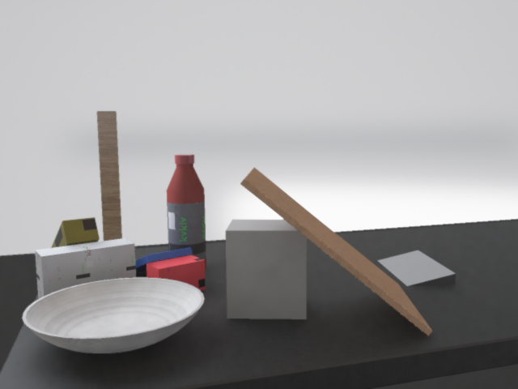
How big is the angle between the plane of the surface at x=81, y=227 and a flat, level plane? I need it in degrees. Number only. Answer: 58
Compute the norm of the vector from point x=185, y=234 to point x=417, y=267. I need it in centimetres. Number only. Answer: 34
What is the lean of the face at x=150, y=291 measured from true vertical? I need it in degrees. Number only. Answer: 45
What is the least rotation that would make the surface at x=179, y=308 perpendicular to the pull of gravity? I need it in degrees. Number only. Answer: 37
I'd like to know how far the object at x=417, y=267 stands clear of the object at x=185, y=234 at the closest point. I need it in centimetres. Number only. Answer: 27
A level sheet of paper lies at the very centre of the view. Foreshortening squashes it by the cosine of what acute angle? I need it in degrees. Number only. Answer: 83
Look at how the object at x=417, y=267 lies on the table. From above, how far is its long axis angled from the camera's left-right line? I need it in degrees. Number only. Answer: 86
